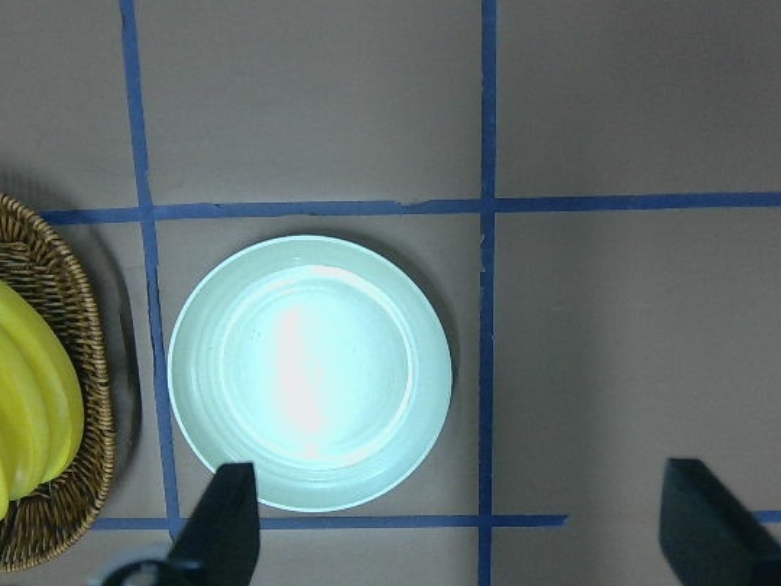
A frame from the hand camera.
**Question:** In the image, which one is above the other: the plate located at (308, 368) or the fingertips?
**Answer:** the plate located at (308, 368)

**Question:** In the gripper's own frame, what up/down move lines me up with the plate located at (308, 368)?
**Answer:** down: 66 millimetres

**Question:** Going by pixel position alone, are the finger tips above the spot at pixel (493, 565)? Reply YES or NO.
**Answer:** YES

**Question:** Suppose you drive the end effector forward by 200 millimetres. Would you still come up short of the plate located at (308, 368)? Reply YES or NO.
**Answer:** YES

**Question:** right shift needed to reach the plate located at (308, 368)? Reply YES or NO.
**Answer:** NO

